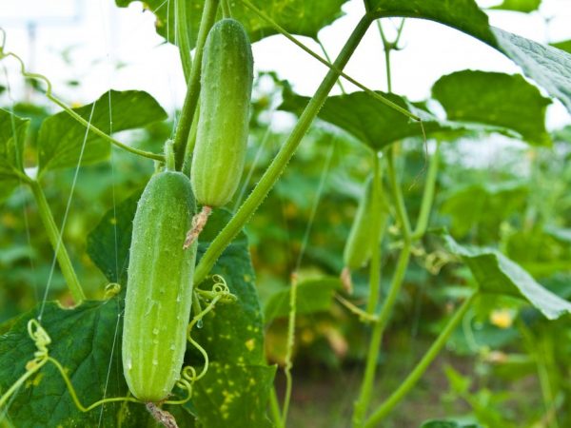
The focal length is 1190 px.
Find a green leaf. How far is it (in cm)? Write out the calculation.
Pixel: (370, 116)
Endpoints: (283, 103), (465, 129)
Span in pixels = √((465 − 283)² + (129 − 103)²) = 184 px
Physical span ≈ 12.9 cm
Depth = focal length × physical span / span in pixels = 1190 × 12.9 / 184 = 83.4 cm
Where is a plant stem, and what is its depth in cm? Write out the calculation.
Pixel: (280, 157)
Endpoints: (196, 282), (369, 16)
Span in pixels = √((369 − 196)² + (282 − 16)²) = 317 px
Physical span ≈ 16.8 cm
Depth = focal length × physical span / span in pixels = 1190 × 16.8 / 317 = 63.1 cm
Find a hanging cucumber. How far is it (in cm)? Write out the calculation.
Pixel: (159, 287)
Endpoints: (147, 401), (172, 162)
Span in pixels = √((172 − 147)² + (401 − 162)²) = 240 px
Physical span ≈ 11.9 cm
Depth = focal length × physical span / span in pixels = 1190 × 11.9 / 240 = 59.0 cm
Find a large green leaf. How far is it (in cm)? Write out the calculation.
Pixel: (217, 327)
Endpoints: (127, 200), (265, 422)
Span in pixels = √((265 − 127)² + (422 − 200)²) = 261 px
Physical span ≈ 15.9 cm
Depth = focal length × physical span / span in pixels = 1190 × 15.9 / 261 = 72.5 cm
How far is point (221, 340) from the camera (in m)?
0.717
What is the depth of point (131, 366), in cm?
57.3
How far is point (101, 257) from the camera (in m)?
0.726
